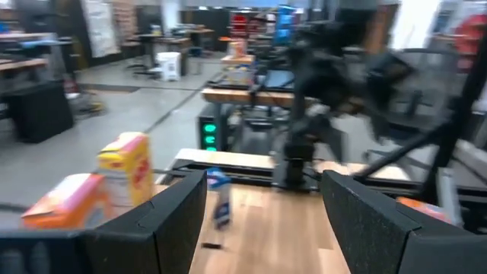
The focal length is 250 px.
Input: Is a rightward sweep from the image centre the one that risks meeting the orange box @ (74, 206)?
Output: no
Input: After a pan to centre the orange box @ (74, 206) that goes twice as far as needed, on which side of centre does the orange box @ (74, 206) end up, left or right?
Output: right
